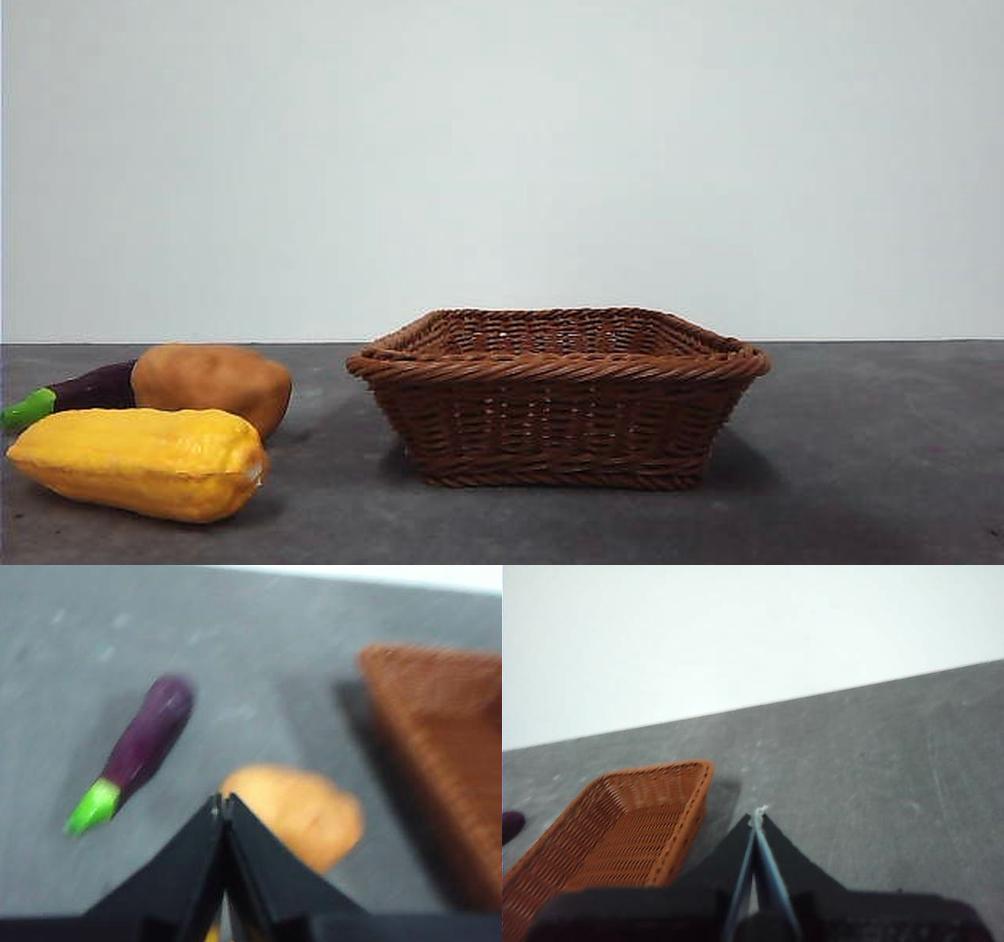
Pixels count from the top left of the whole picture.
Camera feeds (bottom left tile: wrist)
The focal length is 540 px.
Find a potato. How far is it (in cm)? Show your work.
Location: (299, 814)
Edge pixels: (252, 765), (352, 848)
Size in pixels = sqrt((352 - 252)^2 + (848 - 765)^2) = 130 px
Physical size: about 7.9 cm
Distance = focal length * physical size / size in pixels = 540 * 7.9 / 130 = 32.8 cm
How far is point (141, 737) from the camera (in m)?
0.383
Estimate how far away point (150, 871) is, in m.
0.092
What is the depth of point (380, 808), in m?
0.421
